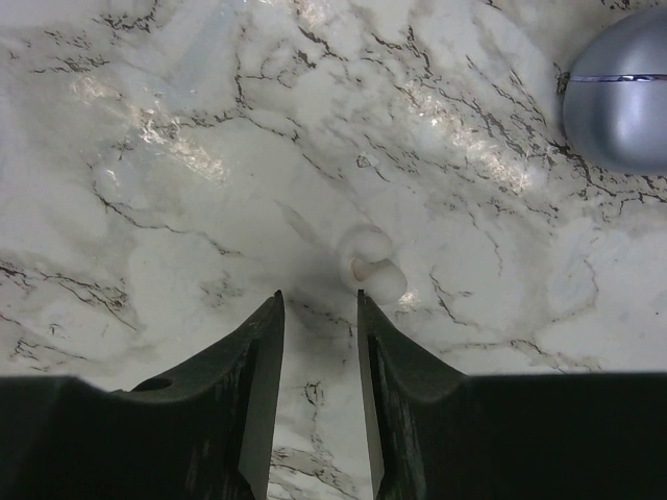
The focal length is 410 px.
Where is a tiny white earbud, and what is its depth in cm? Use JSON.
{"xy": [369, 271], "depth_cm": 15.7}
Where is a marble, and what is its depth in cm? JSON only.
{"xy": [195, 148], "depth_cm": 13.8}
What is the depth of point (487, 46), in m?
0.128
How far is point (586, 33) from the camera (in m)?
0.127
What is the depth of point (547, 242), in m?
0.154
